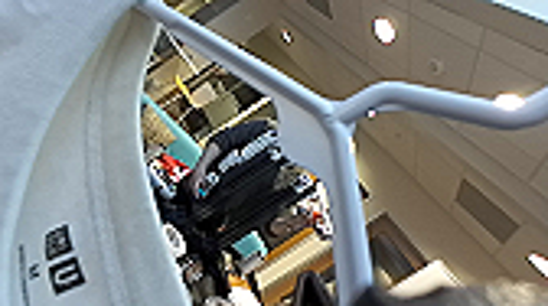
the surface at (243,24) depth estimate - 365.5 centimeters
